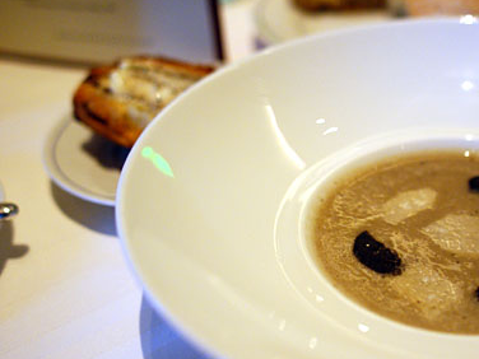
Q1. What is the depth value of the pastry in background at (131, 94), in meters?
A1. 0.450m

